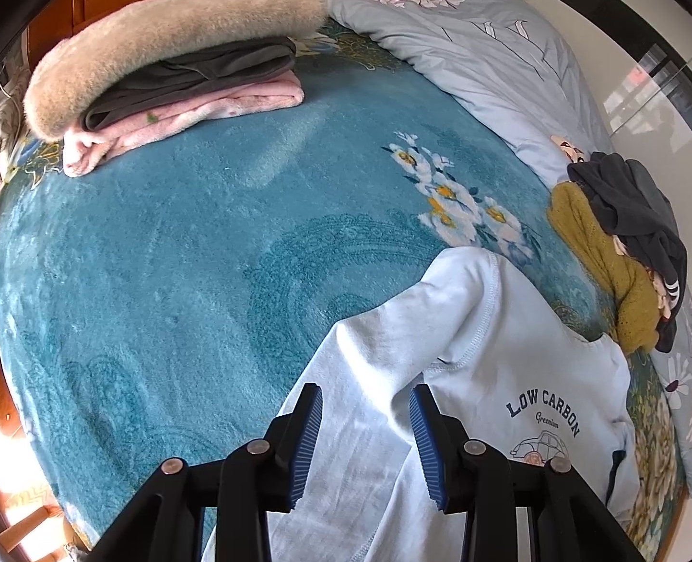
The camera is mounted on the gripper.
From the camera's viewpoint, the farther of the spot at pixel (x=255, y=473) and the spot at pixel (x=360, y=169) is the spot at pixel (x=360, y=169).
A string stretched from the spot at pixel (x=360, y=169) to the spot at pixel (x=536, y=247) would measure 25 cm.
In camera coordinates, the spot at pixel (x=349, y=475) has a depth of 16 cm.
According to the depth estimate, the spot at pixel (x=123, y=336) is 17 cm from the camera.
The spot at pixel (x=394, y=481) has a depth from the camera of 16 cm.
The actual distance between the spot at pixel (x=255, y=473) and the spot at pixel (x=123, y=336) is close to 17 cm.
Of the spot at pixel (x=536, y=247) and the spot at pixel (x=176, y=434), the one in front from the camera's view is the spot at pixel (x=176, y=434).
